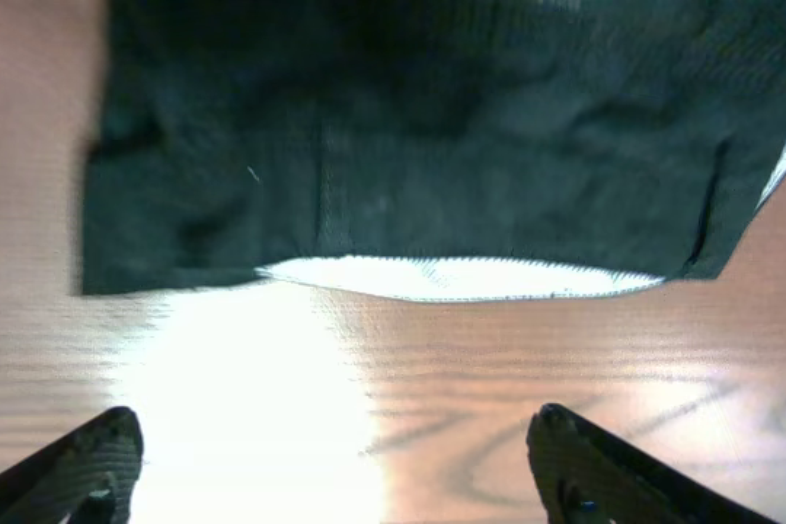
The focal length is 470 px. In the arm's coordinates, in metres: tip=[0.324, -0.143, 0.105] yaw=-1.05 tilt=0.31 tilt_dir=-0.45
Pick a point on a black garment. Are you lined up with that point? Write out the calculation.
Black garment: pixel (542, 130)
Where the gripper would land: (267, 273)
Offset right in the picture ≈ 0.110 m
Offset up in the picture ≈ 0.059 m
Picture right, in the arm's axes = (cos(yaw), sin(yaw)) = (cos(-1.05), sin(-1.05)) = (0.498, -0.867)
Picture up, in the arm's axes = (-sin(yaw), cos(yaw)) = (0.867, 0.498)
Move = offset right × picture right + offset up × picture up = 0.110 × (0.498, -0.867) + 0.059 × (0.867, 0.498) = (0.106, -0.066) m
New position = tip + move = (0.324, -0.143) + (0.106, -0.066) = (0.430, -0.209) m
Distance to move = √(0.106² + (-0.066)²) = 0.125 m
Lined up (within 0.02 m)? 0.125 ≥ 0.02, so no
